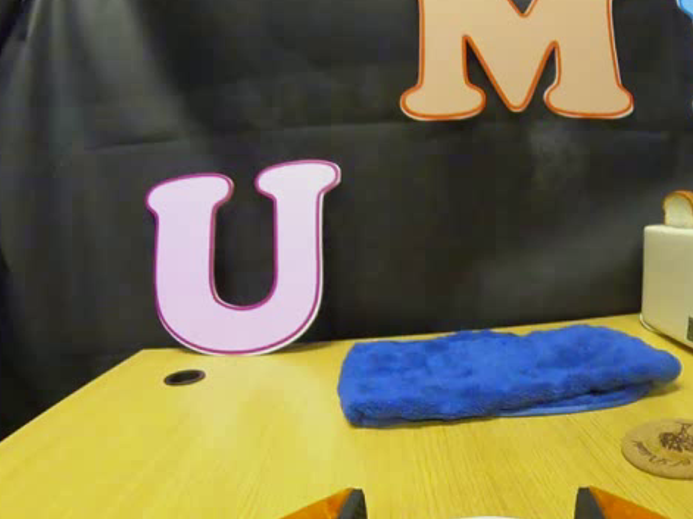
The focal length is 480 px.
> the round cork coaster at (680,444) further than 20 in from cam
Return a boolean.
False
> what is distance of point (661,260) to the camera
22.0 in
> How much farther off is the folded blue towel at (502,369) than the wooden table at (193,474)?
3.7 in
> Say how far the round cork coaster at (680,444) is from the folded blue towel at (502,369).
7.4 in
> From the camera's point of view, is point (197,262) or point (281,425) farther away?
Point (197,262)
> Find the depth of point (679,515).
7.2 in
